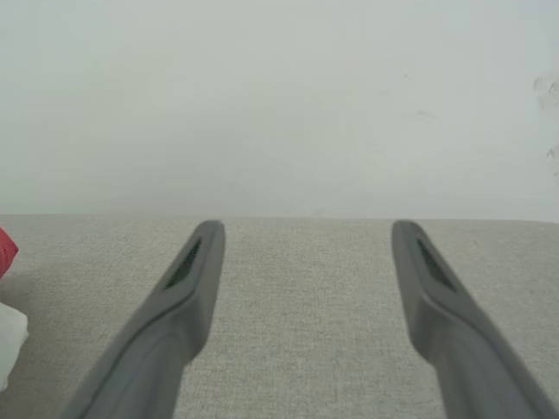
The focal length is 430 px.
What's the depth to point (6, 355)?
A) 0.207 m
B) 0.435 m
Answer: A
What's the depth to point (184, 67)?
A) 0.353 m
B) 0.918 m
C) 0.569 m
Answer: C
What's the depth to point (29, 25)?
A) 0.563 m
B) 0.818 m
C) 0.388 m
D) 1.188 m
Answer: A
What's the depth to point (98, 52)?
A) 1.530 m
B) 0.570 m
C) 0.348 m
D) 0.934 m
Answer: B
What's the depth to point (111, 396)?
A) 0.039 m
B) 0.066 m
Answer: B
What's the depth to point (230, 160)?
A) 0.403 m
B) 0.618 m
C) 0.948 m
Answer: B
